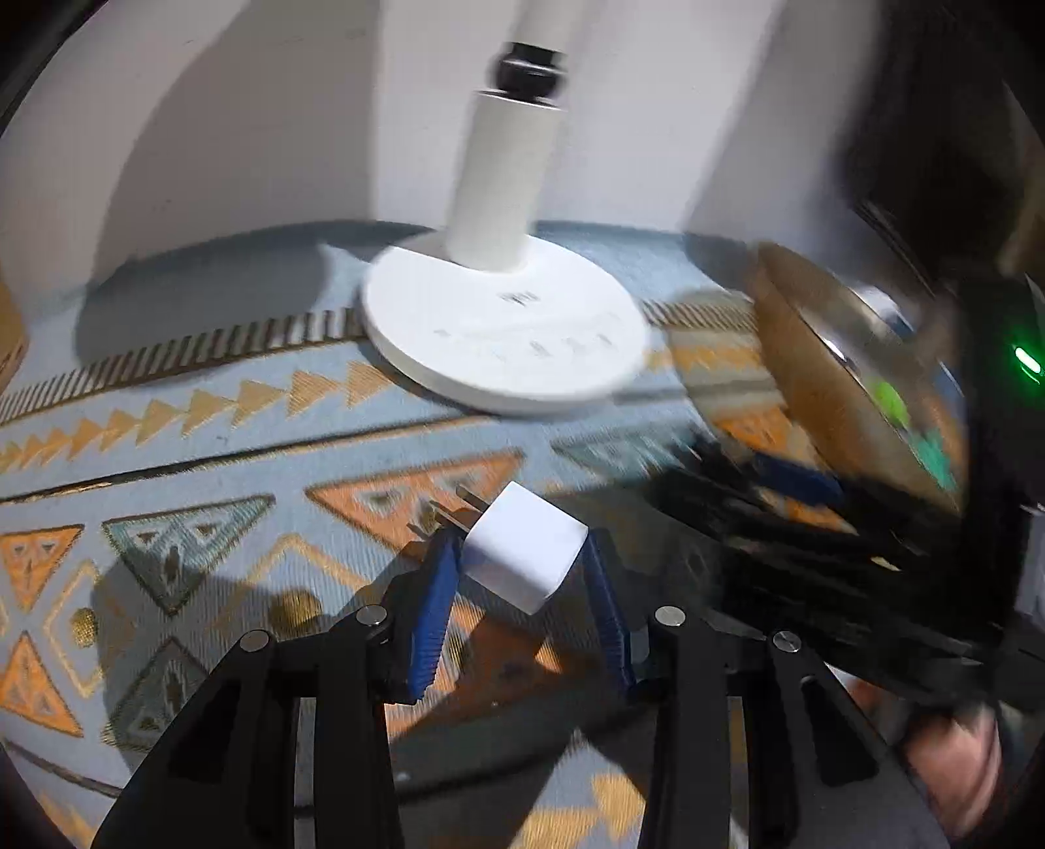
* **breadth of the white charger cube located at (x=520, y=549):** 0.03 meters
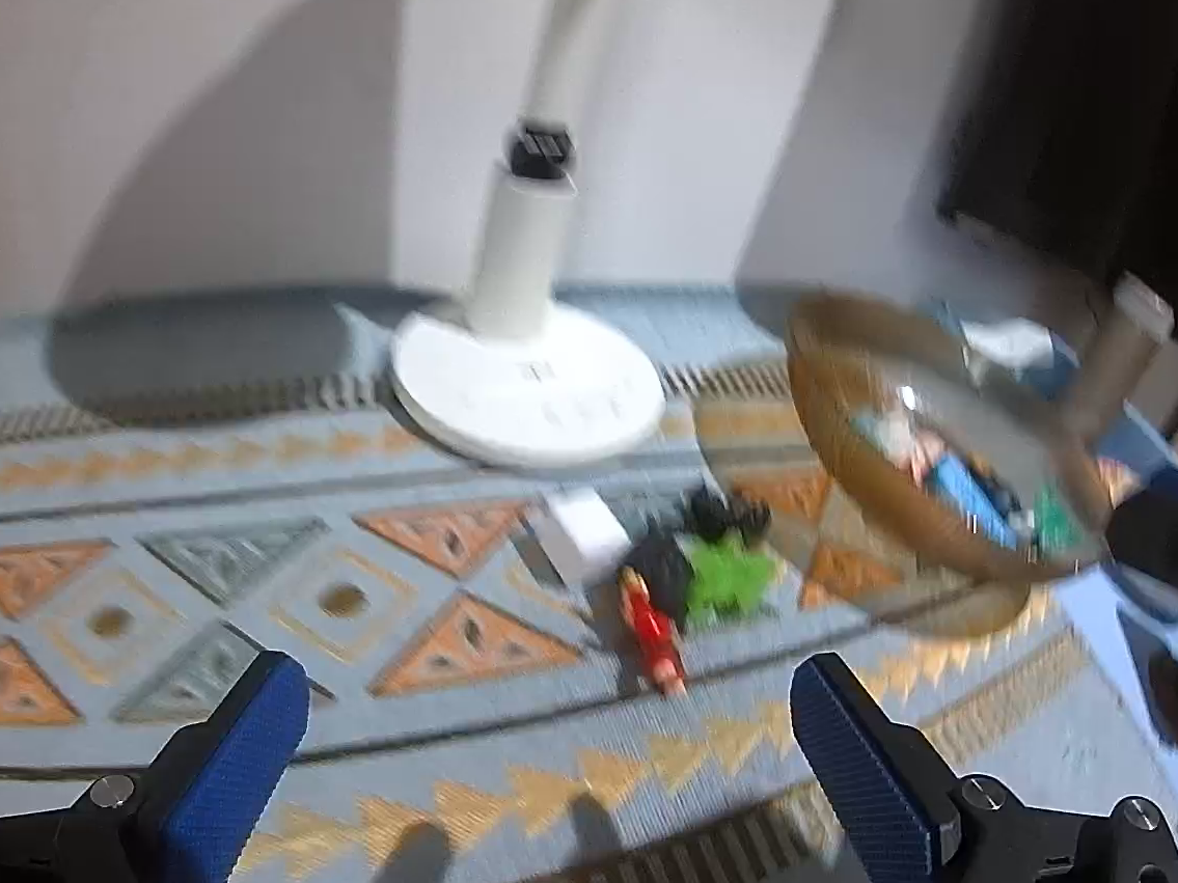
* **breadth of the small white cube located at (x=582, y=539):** 0.03 meters
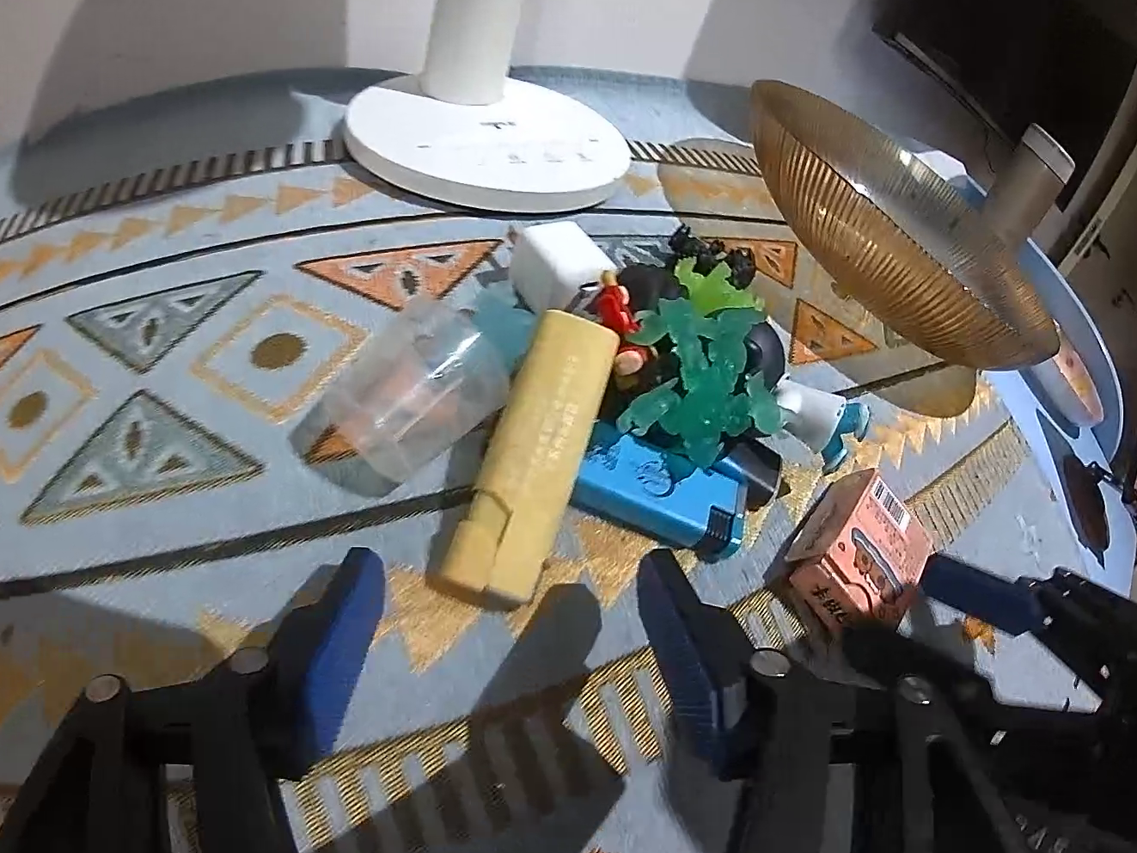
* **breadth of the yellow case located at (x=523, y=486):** 0.02 meters
